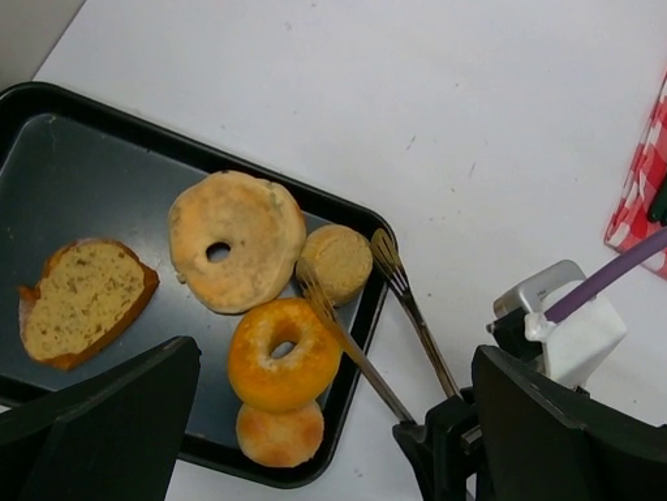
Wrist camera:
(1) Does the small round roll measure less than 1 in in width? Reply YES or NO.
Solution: NO
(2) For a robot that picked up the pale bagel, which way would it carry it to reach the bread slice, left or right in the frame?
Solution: left
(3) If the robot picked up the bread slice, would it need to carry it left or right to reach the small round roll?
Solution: right
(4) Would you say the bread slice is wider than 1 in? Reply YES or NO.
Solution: YES
